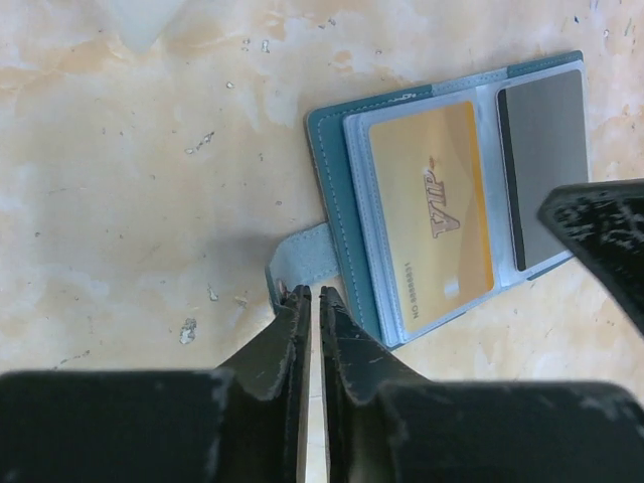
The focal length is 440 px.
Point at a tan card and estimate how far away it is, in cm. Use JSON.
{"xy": [425, 148], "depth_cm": 17.0}
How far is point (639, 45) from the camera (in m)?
0.24
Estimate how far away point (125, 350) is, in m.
0.14
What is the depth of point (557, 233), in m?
0.12
